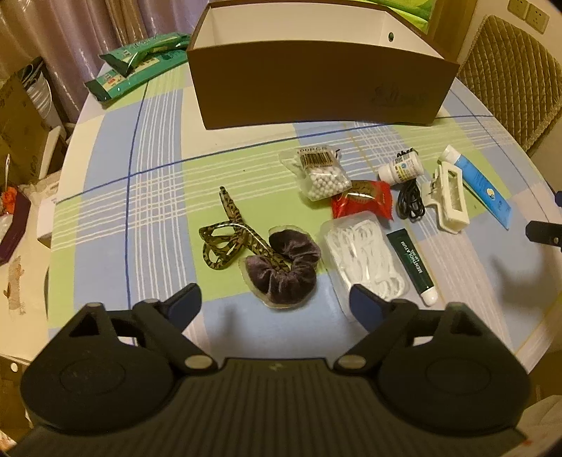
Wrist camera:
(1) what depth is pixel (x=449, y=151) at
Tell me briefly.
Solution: Pixel (x=449, y=151) sits about 11.3 inches away.
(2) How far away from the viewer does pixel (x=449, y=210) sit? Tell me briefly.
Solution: Looks like 9.4 inches.
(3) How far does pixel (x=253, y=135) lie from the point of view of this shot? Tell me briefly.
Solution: It's roughly 12.9 inches from the lens.
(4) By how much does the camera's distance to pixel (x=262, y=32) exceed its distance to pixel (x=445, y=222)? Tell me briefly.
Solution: Something like 6.0 inches.
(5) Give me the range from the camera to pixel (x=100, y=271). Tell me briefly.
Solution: Approximately 9.4 inches.
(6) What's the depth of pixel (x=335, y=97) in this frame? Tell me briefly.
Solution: The depth is 12.1 inches.
